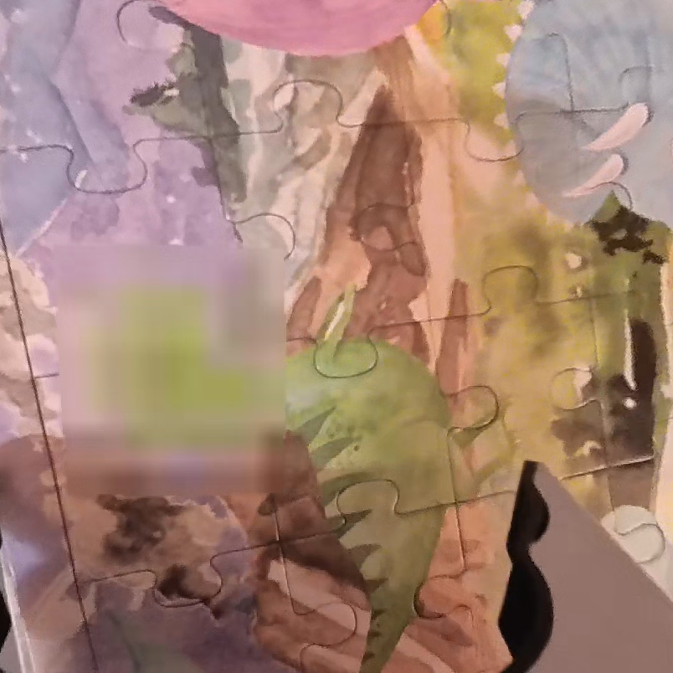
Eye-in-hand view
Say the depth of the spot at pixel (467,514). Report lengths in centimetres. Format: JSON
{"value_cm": 17.1}
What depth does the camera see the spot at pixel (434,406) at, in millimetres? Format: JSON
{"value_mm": 172}
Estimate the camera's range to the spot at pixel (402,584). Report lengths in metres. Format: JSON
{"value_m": 0.161}
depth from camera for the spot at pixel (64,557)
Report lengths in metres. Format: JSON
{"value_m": 0.137}
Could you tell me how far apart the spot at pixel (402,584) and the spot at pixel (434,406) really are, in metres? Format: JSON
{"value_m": 0.045}
